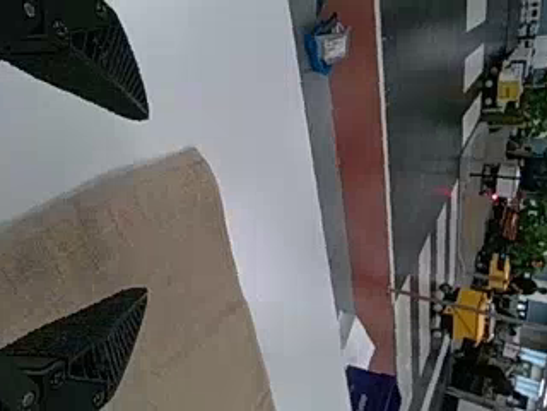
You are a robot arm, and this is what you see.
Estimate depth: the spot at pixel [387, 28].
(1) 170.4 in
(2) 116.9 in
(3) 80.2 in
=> 2
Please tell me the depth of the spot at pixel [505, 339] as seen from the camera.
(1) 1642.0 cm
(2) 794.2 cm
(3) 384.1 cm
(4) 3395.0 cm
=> 2
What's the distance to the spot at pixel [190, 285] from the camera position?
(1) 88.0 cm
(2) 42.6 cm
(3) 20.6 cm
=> 2
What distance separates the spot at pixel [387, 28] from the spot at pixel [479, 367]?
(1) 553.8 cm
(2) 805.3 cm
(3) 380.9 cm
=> 2
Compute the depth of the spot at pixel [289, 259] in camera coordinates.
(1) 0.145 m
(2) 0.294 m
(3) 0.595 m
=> 3
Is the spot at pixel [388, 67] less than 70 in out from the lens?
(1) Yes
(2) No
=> 2
